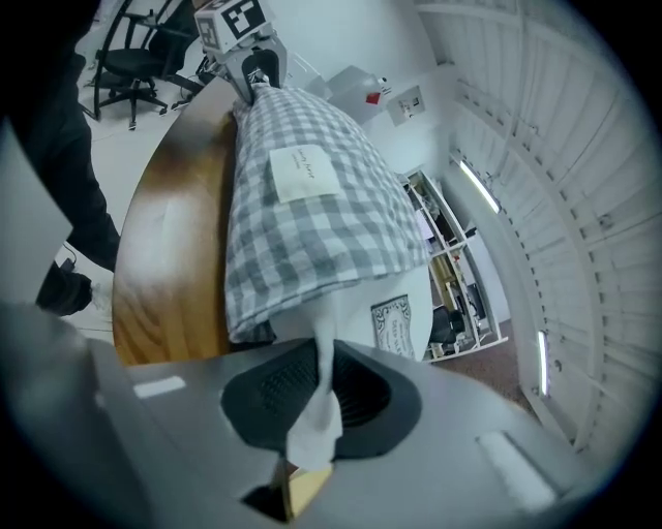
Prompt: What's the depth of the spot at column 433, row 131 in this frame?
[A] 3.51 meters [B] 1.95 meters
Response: B

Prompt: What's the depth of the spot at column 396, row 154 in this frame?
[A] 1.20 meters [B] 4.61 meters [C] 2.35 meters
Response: C

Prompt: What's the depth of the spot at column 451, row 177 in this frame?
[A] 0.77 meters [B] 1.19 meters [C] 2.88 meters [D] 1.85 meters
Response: C

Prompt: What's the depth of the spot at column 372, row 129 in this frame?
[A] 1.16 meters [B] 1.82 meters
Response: B

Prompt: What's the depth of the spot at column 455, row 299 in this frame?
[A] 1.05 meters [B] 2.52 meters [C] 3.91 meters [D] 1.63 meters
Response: B

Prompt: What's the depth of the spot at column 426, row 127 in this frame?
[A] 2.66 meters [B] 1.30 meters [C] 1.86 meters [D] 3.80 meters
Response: C

